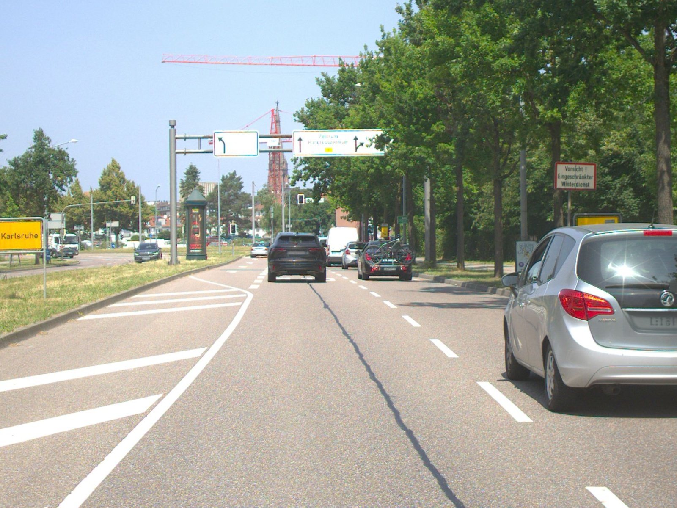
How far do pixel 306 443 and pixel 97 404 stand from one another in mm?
2938

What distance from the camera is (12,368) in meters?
15.5

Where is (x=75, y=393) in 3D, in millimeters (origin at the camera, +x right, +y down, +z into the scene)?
(-2397, 1269, 13221)

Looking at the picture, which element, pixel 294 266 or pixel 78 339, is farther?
pixel 294 266

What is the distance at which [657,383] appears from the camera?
35.7 ft

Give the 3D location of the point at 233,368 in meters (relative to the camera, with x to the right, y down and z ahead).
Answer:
(-1.14, 1.23, 15.72)

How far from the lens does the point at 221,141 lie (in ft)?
230

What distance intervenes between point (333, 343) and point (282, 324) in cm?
392

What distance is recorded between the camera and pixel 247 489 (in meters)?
8.42

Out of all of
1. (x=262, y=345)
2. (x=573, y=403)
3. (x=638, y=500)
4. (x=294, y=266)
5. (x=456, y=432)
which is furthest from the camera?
(x=294, y=266)

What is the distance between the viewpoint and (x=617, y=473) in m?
9.07

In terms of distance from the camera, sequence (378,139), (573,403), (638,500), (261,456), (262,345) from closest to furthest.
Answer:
(638,500)
(261,456)
(573,403)
(262,345)
(378,139)

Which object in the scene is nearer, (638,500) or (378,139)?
(638,500)

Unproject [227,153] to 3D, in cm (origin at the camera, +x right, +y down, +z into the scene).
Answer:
(-534, -483, 6989)

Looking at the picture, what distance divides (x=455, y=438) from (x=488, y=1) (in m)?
18.4

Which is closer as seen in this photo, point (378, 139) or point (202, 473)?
point (202, 473)

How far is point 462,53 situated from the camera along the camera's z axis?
35.3 m

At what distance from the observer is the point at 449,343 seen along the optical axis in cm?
1941

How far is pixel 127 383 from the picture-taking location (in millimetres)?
14123

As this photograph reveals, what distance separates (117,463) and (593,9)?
64.0 feet

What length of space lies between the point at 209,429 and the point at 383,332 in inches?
419

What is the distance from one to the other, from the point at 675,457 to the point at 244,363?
7.31 meters

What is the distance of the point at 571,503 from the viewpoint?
26.3 feet
